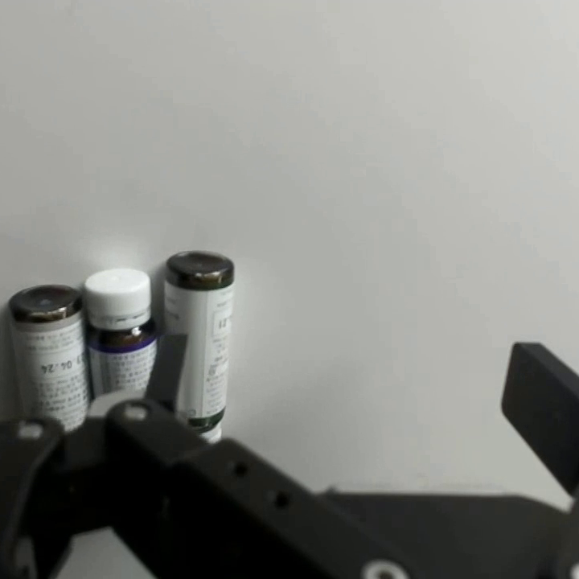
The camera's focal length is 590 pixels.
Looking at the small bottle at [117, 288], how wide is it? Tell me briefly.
I'd estimate 1 inch.
